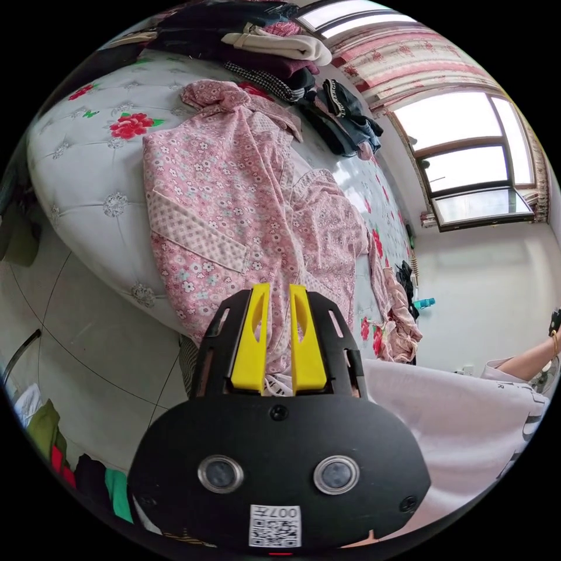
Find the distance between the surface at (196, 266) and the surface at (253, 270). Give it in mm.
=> I get 86mm.
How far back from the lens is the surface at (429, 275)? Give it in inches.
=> Approximately 60.6in.
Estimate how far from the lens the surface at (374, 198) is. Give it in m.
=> Roughly 0.825m.
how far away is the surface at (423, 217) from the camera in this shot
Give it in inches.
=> Around 60.5in.
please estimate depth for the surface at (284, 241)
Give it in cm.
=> The depth is 26.0cm.
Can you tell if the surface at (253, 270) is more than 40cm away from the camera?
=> no
